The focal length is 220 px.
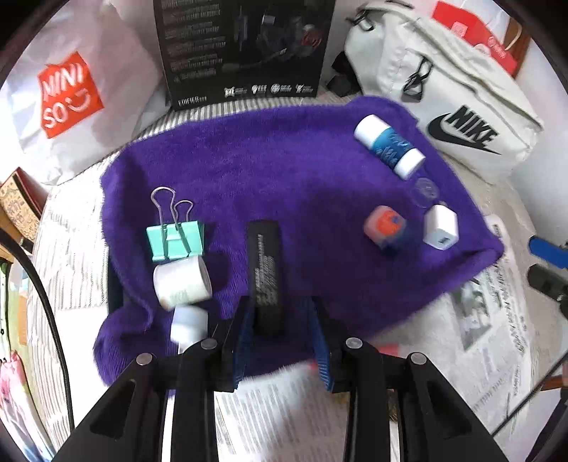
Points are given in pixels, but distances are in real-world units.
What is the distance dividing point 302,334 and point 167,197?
159 mm

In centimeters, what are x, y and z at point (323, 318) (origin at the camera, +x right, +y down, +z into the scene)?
(2.0, 3.4, 9.8)

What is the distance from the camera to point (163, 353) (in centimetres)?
11.6

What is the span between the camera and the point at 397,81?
185 millimetres

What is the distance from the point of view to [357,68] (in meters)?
0.236

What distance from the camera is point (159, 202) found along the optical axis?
0.558ft

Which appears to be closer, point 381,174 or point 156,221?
point 156,221

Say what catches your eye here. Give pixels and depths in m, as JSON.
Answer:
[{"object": "black bar", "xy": [265, 273], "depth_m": 0.140}, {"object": "white charger", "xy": [440, 231], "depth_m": 0.151}, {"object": "purple towel", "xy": [284, 170], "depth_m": 0.192}, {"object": "white roll", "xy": [182, 281], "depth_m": 0.118}, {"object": "orange-blue case", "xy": [386, 223], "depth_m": 0.152}, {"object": "teal binder clip", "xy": [174, 238], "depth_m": 0.142}]

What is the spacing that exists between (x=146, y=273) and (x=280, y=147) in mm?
168

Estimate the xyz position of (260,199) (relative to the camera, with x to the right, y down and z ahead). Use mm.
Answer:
(-17, -39, 177)

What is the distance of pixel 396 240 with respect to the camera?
148mm

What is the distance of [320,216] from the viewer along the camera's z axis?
0.570 ft

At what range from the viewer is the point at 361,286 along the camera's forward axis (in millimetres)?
151

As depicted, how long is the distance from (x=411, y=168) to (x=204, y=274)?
20.6 cm

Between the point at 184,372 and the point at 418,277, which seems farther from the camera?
the point at 418,277

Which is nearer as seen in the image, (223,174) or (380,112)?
(223,174)

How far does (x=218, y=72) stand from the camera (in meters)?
0.203

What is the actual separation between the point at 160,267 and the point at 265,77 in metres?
0.265
